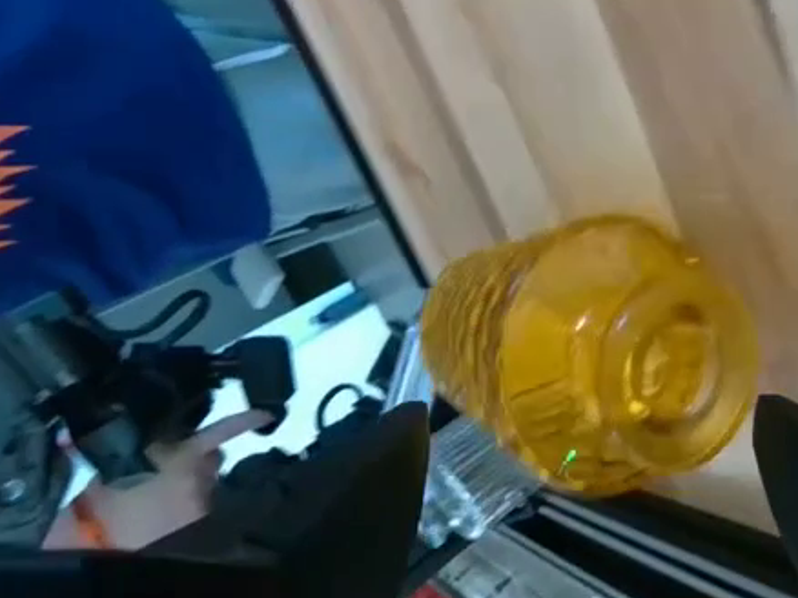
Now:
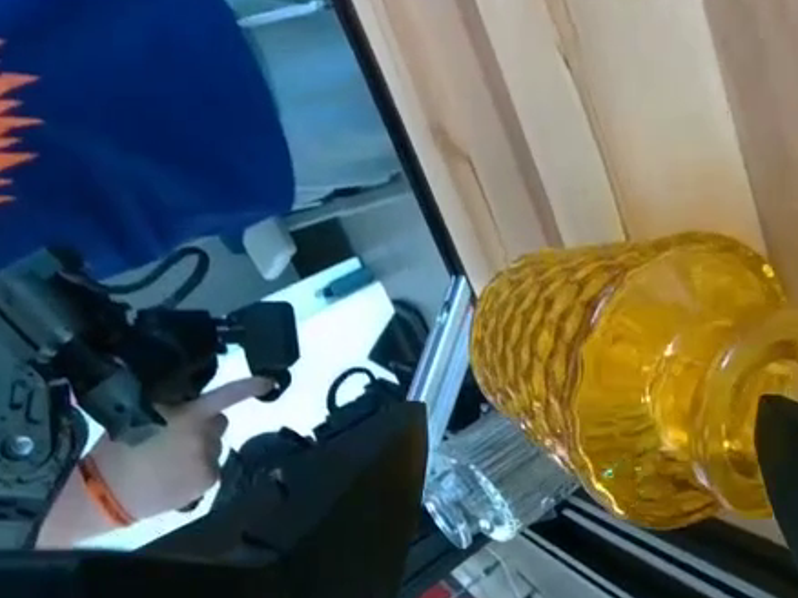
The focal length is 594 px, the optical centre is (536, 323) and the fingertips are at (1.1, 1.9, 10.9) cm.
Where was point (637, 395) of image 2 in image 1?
[560, 368]
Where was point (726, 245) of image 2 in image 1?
[631, 222]
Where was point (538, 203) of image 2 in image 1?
[487, 212]
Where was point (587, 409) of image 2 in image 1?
[516, 385]
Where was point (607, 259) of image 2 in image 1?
[533, 248]
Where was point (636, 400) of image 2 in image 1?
[559, 373]
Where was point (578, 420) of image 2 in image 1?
[508, 396]
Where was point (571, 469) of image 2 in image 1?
[509, 449]
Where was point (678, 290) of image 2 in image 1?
[591, 267]
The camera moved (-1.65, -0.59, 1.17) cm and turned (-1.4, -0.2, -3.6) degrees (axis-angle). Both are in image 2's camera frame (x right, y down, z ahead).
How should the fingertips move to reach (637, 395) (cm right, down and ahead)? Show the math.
In image 1: (560, 368)
Lens distortion: small
Corrected for the turn = (560, 368) rotated by (1.4, 0.2, 3.6) degrees = (560, 355)
Shift in x = 560 − 637 = -77 px
Pixels from centre = 560 − 536 = 24 px
Depth = (focal length × move right − pixels from centre × move ahead) / shift = (594 × (-1.65) − 24 × 1.17) / (-77) = (-980.1 − 28.08) / (-77) = -1008.18 / (-77) = 13.1 cm
Right of the camera = (x − centre x) × depth / focal length = (637 − 536) × 13.1 / 594 = 2.2 cm
Down from the camera = (y − centre y) × depth / focal length = (395 − 323) × 13.1 / 594 = 1.6 cm
Offset = (right, down, depth) − fingertips = (2.2, 1.6, 13.1) − (1.1, 1.9, 10.9) = (1.1, -0.3, 2.2) cm
Between the fingers? no
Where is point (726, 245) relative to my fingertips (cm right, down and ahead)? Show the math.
In image 1: (631, 222)
Lens distortion: small
Corrected for the turn = (631, 222) rotated by (1.4, 0.2, 3.6) degrees = (640, 213)
Shift in x = 640 − 726 = -86 px
Pixels from centre = 640 − 536 = 104 px
Depth = (focal length × move right − pixels from centre × move ahead) / shift = (594 × (-1.65) − 104 × 1.17) / (-86) = (-980.1 − 121.68) / (-86) = -1101.78 / (-86) = 12.8 cm
Right of the camera = (x − centre x) × depth / focal length = (726 − 536) × 12.8 / 594 = 4.1 cm
Down from the camera = (y − centre y) × depth / focal length = (245 − 323) × 12.8 / 594 = -1.7 cm
Offset = (right, down, depth) − fingertips = (4.1, -1.7, 12.8) − (1.1, 1.9, 10.9) = (3.0, -3.6, 1.9) cm
Between the fingers? no
